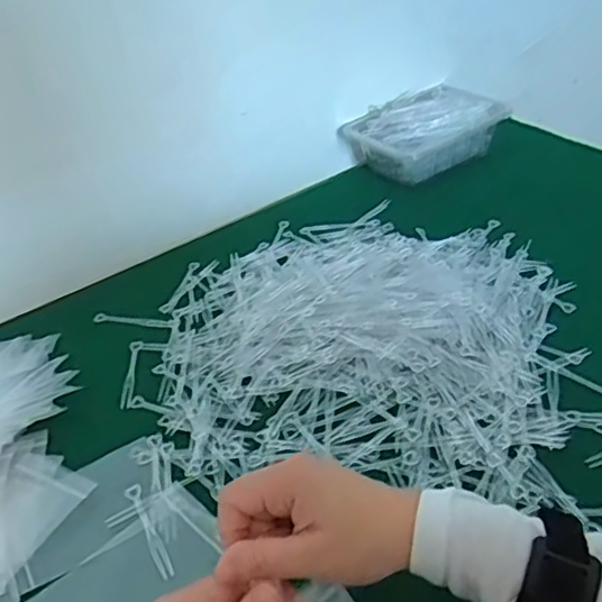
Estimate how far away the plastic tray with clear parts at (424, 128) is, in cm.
86.1
